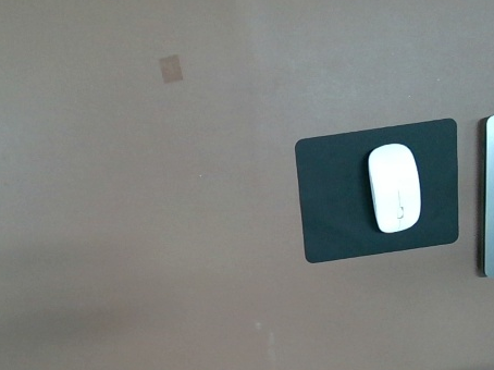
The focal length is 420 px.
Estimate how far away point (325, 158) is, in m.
0.533
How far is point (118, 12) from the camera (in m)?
0.489
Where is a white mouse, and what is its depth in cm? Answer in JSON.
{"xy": [395, 181], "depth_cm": 52.6}
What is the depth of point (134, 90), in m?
0.510
